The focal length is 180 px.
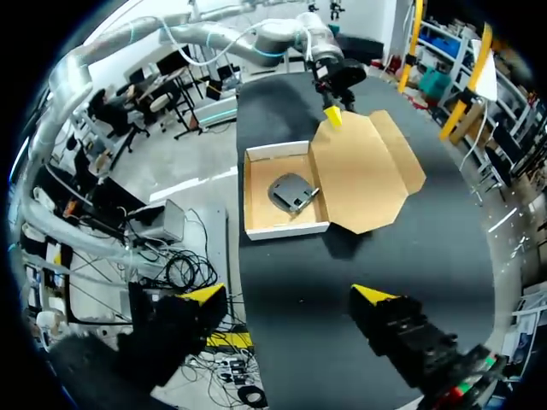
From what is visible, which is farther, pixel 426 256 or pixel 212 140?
pixel 212 140

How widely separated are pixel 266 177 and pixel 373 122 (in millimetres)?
266

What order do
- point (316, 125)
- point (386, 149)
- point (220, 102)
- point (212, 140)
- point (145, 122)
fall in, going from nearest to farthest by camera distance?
point (386, 149) < point (316, 125) < point (220, 102) < point (212, 140) < point (145, 122)

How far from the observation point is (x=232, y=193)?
4.174 ft

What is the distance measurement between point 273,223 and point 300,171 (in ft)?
0.440

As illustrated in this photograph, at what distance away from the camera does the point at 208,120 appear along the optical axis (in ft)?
4.798

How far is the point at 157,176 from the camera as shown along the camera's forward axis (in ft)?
4.781

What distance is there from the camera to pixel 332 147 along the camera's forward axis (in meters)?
0.344

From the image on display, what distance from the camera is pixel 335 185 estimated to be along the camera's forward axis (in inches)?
12.68

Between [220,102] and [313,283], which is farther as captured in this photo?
[220,102]

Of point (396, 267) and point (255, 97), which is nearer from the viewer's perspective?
point (396, 267)

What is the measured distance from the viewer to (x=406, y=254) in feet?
0.996

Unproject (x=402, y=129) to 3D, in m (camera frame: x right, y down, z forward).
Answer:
(0.384, -0.295, 0.442)

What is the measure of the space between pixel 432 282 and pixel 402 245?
4.69 inches

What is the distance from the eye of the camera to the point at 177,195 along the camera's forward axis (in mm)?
1328

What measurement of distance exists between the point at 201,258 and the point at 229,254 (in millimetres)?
185

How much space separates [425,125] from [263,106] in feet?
1.992

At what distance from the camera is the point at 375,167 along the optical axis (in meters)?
0.291

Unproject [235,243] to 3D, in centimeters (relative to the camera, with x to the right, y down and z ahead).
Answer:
(-32.5, 16.0, 111.7)

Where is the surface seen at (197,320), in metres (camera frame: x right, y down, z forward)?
(-0.040, 0.046, 0.065)

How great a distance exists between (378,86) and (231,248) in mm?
1223

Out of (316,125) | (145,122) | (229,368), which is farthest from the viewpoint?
(145,122)

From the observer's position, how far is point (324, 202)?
0.323 m
